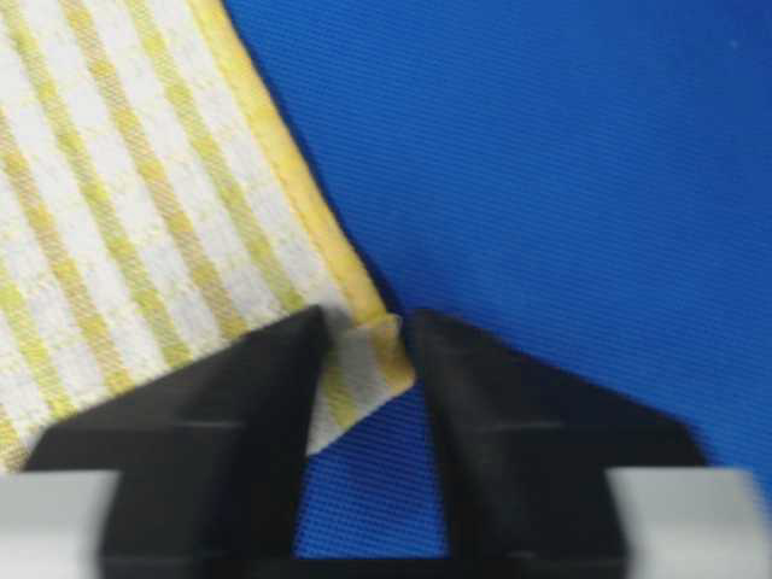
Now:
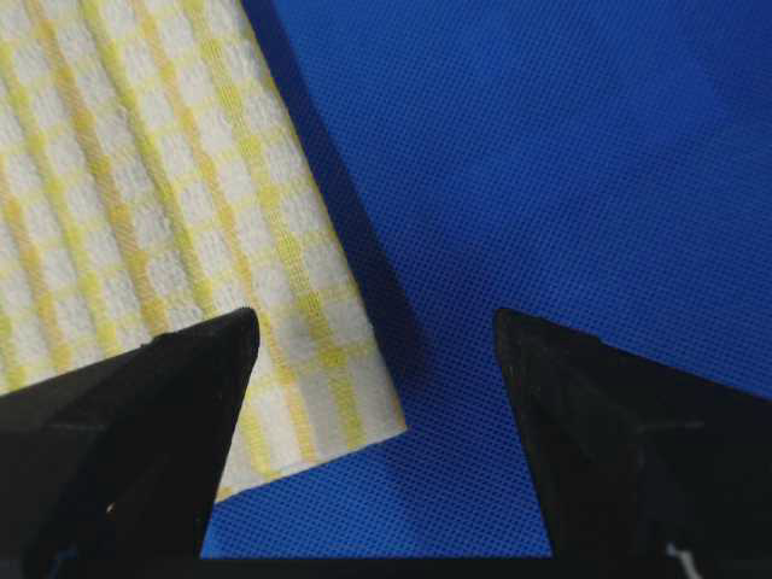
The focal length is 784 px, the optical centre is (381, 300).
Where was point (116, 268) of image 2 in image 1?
out of view
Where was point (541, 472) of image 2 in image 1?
on the gripper
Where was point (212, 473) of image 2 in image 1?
on the gripper
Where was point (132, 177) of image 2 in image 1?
out of view
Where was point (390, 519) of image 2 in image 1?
out of view
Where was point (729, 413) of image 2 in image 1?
on the gripper
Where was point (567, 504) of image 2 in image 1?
on the gripper
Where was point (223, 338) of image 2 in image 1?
on the gripper
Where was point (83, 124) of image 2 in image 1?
out of view
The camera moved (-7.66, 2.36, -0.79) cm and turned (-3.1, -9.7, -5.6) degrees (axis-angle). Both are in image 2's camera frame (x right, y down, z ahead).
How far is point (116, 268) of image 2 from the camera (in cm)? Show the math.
In image 1: out of view, so can't triangulate
Depth ≈ 18.6 cm
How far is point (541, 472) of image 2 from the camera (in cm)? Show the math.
In image 1: it moves with the camera, so can't triangulate
Depth ≈ 13.4 cm
